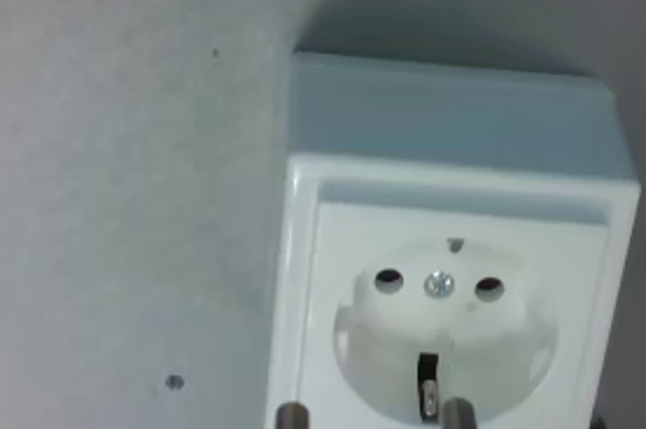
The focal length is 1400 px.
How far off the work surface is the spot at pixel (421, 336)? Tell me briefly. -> Its height is 33 mm.
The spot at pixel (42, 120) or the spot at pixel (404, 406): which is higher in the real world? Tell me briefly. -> It's the spot at pixel (404, 406).
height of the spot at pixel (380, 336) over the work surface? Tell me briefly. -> It's 35 mm up.
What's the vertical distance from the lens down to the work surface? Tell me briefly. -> It's 259 mm up.
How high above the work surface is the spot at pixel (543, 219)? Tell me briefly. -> It's 49 mm up.
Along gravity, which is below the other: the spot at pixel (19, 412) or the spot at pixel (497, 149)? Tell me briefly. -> It's the spot at pixel (19, 412).
